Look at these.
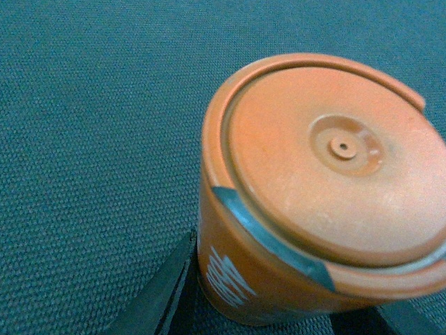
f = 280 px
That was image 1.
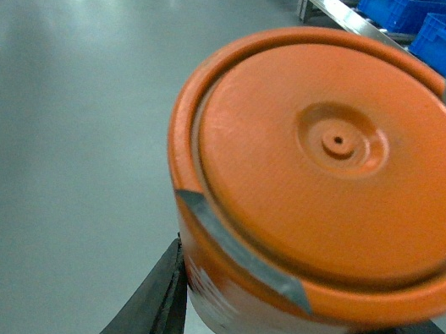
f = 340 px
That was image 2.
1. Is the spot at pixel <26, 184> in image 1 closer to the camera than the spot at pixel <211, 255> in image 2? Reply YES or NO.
NO
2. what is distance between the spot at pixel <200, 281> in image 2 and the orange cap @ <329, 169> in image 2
39 millimeters
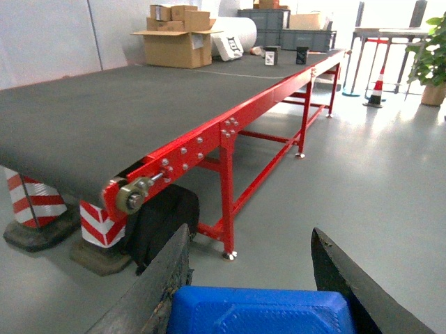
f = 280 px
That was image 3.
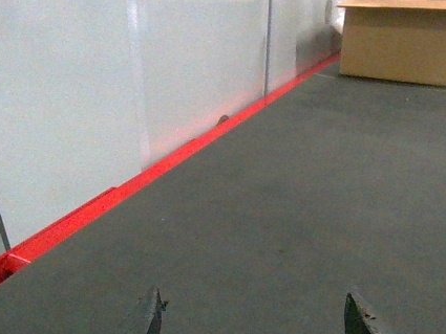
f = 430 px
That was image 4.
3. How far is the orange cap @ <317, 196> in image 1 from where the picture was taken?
53 millimeters
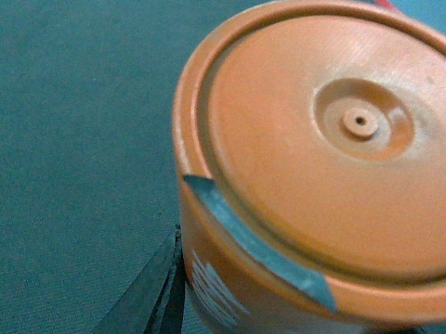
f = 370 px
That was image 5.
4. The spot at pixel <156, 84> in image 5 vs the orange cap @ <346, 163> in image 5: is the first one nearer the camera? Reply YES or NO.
NO
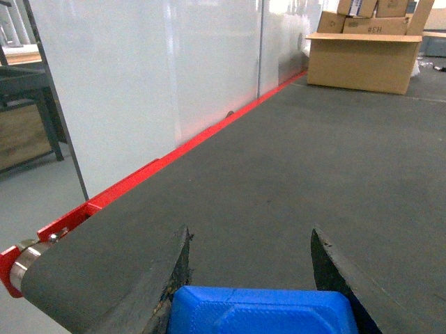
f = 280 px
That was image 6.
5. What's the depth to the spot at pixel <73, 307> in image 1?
97 millimeters
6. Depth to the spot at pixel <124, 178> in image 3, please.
695 millimeters
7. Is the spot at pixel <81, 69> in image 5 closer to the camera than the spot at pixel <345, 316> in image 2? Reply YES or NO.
NO
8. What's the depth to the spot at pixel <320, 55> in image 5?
62 millimeters
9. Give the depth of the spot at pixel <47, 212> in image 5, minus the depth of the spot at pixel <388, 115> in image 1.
238 millimeters
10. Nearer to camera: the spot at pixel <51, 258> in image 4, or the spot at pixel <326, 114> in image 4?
the spot at pixel <51, 258> in image 4
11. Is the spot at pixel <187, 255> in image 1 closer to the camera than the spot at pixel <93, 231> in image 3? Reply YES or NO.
YES
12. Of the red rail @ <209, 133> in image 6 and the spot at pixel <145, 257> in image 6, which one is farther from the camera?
the red rail @ <209, 133> in image 6
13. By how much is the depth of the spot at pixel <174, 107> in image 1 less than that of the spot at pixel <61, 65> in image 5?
280 millimeters
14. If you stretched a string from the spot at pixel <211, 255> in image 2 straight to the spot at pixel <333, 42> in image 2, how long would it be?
50 millimeters
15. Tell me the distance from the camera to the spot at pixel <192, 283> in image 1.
85 millimeters
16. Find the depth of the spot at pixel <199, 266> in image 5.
75 millimeters
